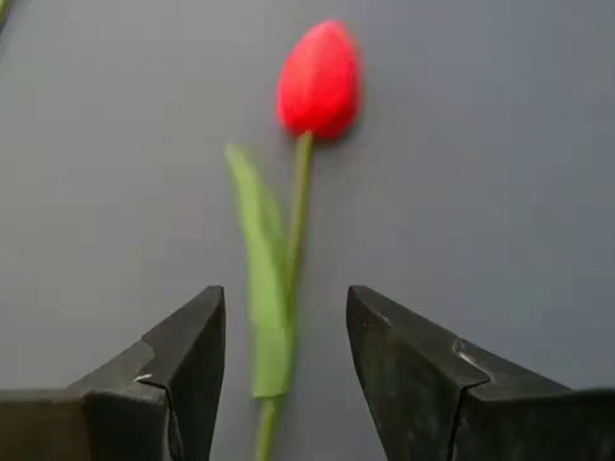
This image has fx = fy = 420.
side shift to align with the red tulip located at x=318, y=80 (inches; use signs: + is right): 0.6
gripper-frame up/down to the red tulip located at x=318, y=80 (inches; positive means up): 2.2
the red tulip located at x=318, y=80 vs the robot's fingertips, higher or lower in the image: higher
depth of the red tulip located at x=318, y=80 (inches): 6.2
